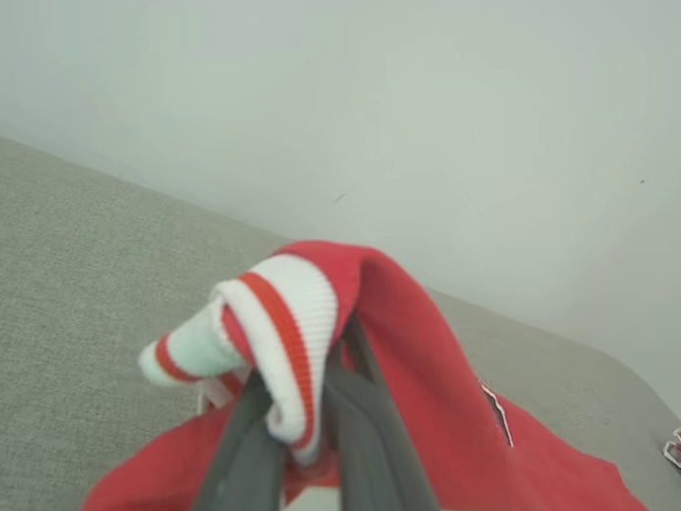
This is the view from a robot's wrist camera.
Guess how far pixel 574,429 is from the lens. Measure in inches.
16.3 in
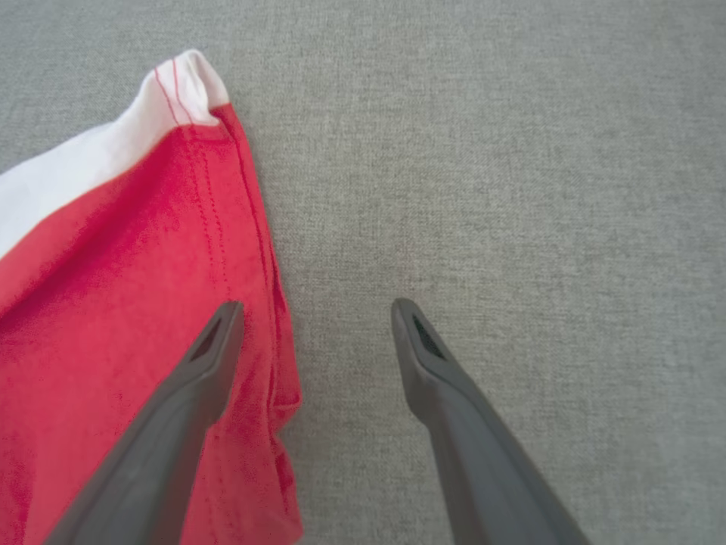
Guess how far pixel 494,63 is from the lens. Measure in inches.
5.8 in
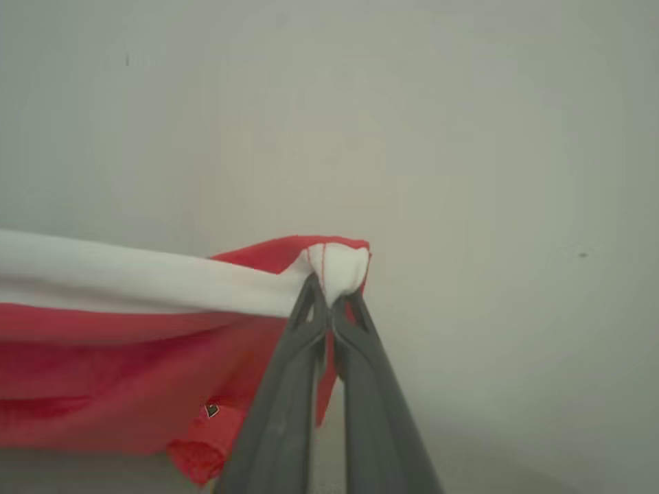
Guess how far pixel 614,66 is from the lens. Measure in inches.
11.4 in
